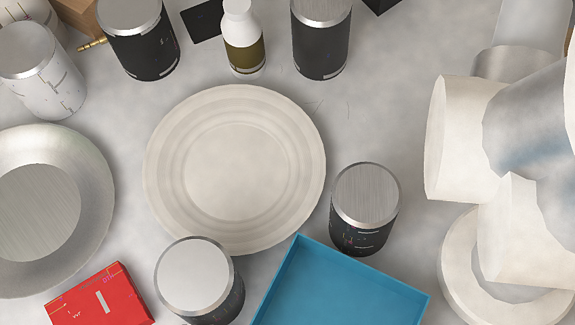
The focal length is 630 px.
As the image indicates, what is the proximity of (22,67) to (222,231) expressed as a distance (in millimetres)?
272

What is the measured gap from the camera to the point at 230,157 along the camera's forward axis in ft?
2.382

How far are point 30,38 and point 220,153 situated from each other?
0.238 m

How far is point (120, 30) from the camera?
0.671 meters

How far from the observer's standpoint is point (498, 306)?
2.040 feet

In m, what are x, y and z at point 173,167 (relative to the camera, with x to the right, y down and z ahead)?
(-0.131, 0.006, 0.719)

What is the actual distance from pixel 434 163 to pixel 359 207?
0.298 feet

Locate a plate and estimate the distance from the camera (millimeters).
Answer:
(234,168), 721 millimeters

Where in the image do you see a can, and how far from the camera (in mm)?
(140, 36), 680 mm

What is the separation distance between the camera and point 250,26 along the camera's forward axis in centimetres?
67.7

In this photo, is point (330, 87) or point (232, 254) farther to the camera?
point (330, 87)

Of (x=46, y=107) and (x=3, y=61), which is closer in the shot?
(x=3, y=61)

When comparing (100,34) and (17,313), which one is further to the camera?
(100,34)

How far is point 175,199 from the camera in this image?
0.703 metres

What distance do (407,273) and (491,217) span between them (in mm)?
186

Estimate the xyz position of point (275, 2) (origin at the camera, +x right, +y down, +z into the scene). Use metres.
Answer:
(-0.015, -0.206, 0.808)

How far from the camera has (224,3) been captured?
65.9 centimetres

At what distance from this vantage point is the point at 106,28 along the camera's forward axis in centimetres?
67.5

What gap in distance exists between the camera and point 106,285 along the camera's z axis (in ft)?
2.140
